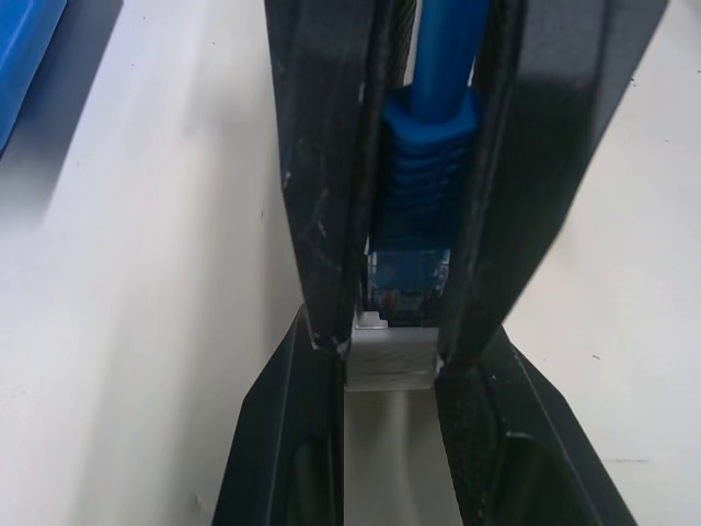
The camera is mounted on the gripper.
depth at the ribbed boot at 422,164 ... 5.6 cm
pixel 232,334 or the white coupler at 391,365 in front ... the white coupler at 391,365
more distant of pixel 434,265 / pixel 232,70 ... pixel 232,70
pixel 164,410 camera range ... 9.9 cm
pixel 167,164 camera range ... 12.8 cm
distance the ribbed boot at 422,164 to the white coupler at 391,365 ... 3.9 cm
point-to-point distance pixel 144,174–pixel 232,334 ... 5.7 cm
